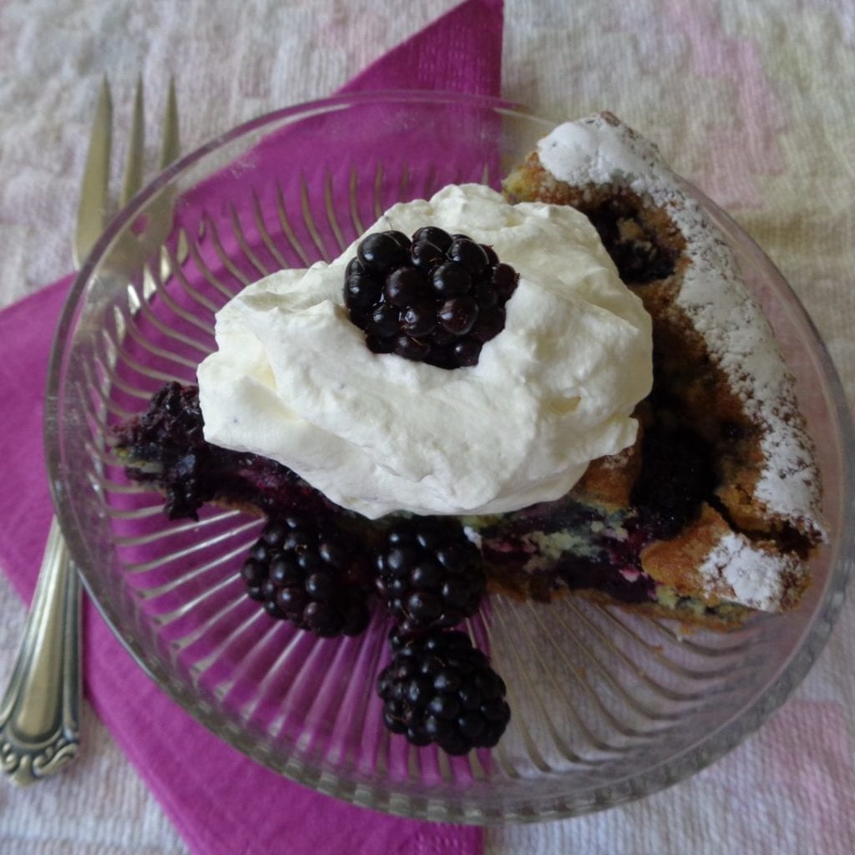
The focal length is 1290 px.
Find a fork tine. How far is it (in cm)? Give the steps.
Location: (94, 179)
Opposite edges: (78, 267), (106, 77)
Span in pixels = √((106 - 78)² + (267 - 77)²) = 192 px
Actual span ≈ 4.4 cm
Depth = focal length × actual span / span in pixels = 1290 × 4.4 / 192 = 29.6 cm
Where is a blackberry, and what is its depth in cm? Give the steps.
Location: (427, 295)
Opposite edges: (346, 282), (503, 306)
Span in pixels = √((503 - 346)² + (306 - 282)²) = 159 px
Actual span ≈ 2.5 cm
Depth = focal length × actual span / span in pixels = 1290 × 2.5 / 159 = 20.3 cm
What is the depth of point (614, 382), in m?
0.208
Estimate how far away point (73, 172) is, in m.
0.303
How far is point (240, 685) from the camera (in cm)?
24.5
